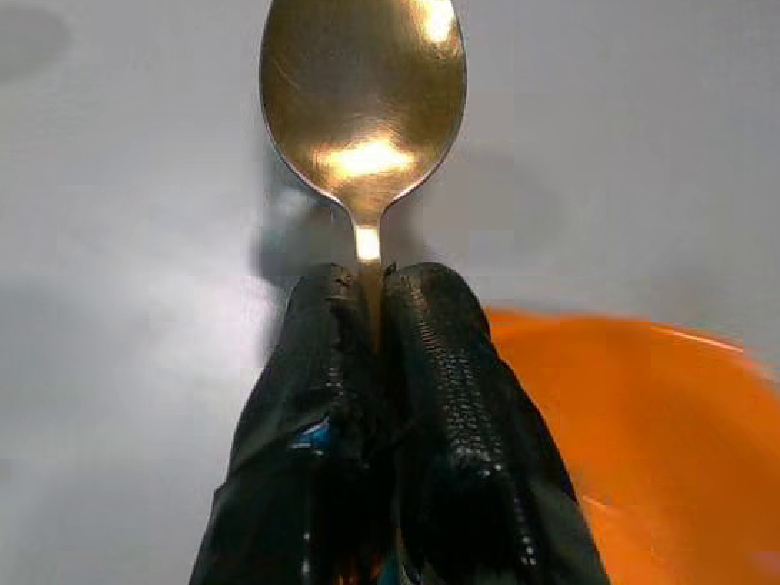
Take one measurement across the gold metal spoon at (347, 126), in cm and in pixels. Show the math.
Actual span ≈ 4.1 cm
Edges: (266, 126), (459, 126)
Apparent span = 459 - 266 = 193 px
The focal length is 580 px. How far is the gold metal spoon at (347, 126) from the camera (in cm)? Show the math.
Depth = focal length × actual span / apparent span = 580 × 4.1 / 193 = 12.3 cm
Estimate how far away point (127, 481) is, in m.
0.223
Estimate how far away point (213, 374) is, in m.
0.251
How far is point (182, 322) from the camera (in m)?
0.264
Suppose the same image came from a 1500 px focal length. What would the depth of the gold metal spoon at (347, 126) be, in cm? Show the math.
Depth = focal length × actual span / apparent span = 1500 × 4.1 / 193 = 31.9 cm
